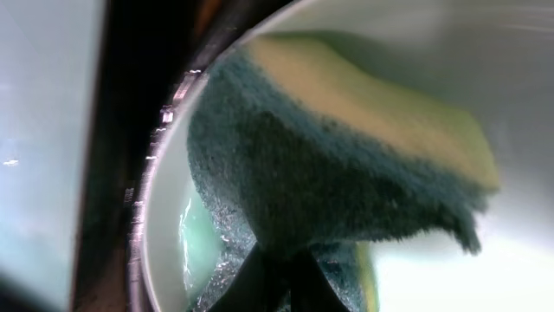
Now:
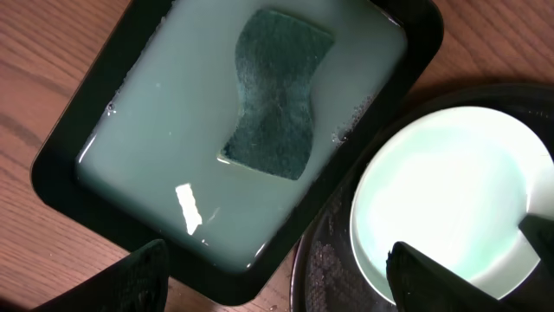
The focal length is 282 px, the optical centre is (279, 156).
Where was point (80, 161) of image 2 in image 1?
out of view
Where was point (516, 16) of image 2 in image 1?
out of view
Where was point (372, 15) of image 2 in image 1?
out of view
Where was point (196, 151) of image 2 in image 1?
out of view
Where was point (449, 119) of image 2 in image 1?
out of view
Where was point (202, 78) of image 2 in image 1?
out of view
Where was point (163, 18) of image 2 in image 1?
out of view
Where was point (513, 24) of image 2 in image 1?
out of view
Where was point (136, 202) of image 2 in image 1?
out of view
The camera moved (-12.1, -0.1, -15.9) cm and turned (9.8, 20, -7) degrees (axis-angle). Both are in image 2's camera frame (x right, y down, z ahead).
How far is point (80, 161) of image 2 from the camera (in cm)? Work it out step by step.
Match in image 1: out of view, so can't triangulate
Depth ≈ 22.9 cm
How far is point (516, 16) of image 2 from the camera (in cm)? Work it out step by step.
Match in image 1: out of view, so can't triangulate
Depth ≈ 23.6 cm
